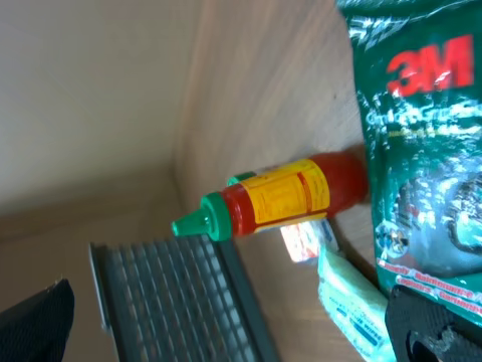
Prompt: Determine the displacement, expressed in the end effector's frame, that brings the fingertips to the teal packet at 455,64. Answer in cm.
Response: In the gripper's frame, the offset from the fingertips to the teal packet at 455,64 is 13.7 cm right, 5.3 cm up and 13.8 cm forward.

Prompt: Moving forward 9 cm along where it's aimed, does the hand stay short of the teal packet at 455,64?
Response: Yes.

